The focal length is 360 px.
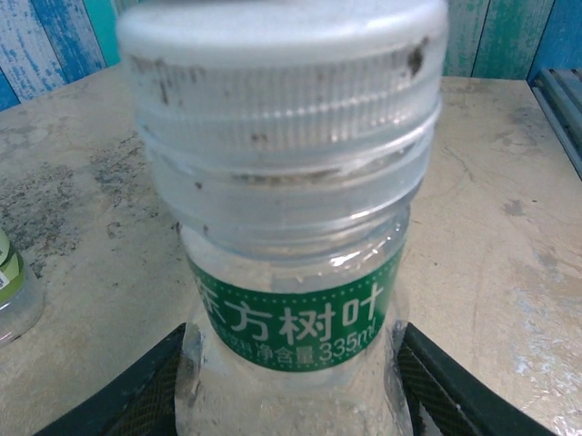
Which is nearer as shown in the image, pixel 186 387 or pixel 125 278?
pixel 186 387

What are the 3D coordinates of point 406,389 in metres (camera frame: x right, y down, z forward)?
(0.027, 0.040, 0.083)

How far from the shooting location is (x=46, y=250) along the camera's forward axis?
26.1cm

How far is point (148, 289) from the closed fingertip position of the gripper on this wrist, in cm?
16.1

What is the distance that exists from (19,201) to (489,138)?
45.8 centimetres

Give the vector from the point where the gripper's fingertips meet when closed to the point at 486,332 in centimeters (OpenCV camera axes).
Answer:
(10.4, 2.9, 9.4)

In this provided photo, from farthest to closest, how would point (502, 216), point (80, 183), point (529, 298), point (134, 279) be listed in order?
point (80, 183), point (502, 216), point (134, 279), point (529, 298)

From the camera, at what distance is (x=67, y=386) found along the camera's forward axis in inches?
6.98

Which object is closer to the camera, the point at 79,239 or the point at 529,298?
the point at 529,298

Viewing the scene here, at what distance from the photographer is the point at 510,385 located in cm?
16.7

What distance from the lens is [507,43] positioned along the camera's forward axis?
53.0cm

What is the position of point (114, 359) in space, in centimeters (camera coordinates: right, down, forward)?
(-9.6, 7.5, 18.8)

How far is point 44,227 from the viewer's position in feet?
0.928

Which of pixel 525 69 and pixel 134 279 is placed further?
pixel 525 69

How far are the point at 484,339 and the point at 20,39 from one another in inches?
27.51

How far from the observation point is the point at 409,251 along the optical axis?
0.241m

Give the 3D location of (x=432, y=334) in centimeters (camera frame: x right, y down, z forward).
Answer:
(7.6, 6.3, 19.1)

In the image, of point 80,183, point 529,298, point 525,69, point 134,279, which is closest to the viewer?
point 529,298

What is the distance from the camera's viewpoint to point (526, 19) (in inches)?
19.95

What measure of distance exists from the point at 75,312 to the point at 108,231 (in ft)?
0.254

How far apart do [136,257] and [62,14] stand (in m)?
0.563

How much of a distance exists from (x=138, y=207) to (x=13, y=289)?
122 millimetres

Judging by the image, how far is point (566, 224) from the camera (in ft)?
0.836

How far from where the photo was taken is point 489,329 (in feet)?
0.629

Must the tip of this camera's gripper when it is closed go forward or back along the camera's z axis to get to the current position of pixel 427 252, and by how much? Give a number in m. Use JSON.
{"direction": "forward", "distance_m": 0.145}

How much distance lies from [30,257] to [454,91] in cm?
51.0

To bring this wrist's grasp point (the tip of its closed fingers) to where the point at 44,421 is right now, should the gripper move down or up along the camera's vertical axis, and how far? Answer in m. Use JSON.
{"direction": "down", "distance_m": 0.062}
